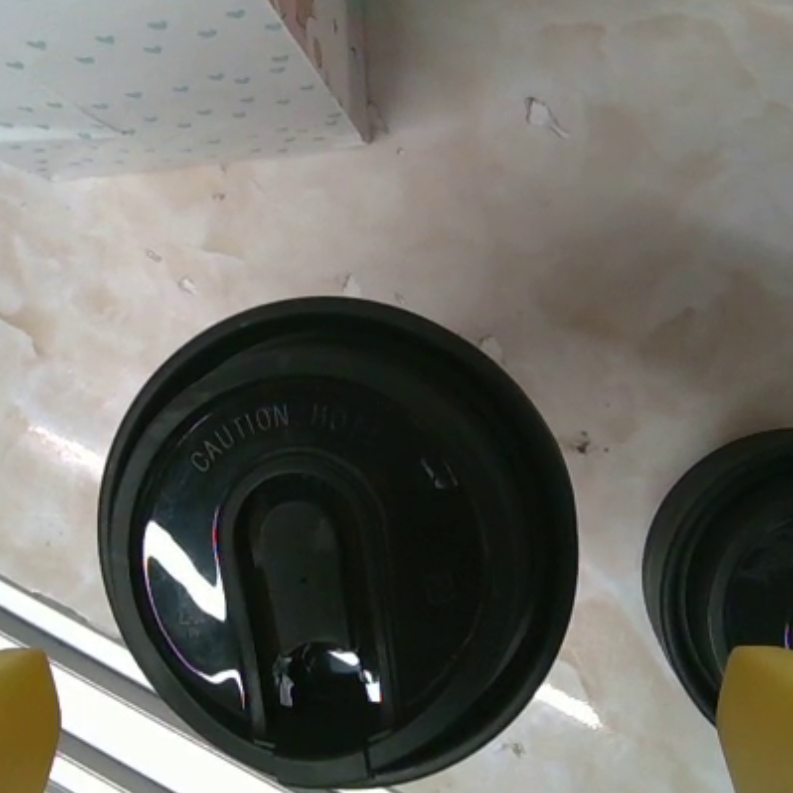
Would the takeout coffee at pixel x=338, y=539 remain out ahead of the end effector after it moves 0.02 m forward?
yes
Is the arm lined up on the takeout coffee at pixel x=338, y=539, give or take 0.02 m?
yes
